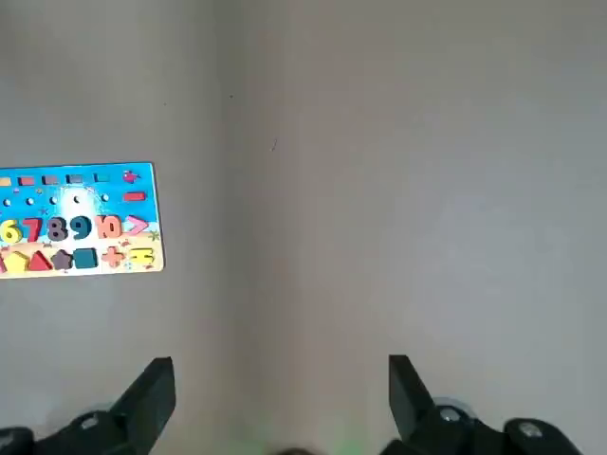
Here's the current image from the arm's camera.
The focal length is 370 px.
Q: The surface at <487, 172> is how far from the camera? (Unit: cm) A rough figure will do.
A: About 59 cm
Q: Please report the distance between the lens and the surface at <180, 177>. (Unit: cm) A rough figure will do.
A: About 59 cm
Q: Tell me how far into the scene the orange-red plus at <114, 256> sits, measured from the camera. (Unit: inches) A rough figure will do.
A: About 24 in
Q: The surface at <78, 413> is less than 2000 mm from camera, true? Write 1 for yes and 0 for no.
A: 1
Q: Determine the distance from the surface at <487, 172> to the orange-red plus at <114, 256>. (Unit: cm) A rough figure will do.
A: About 63 cm
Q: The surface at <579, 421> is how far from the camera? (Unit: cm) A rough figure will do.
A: About 67 cm
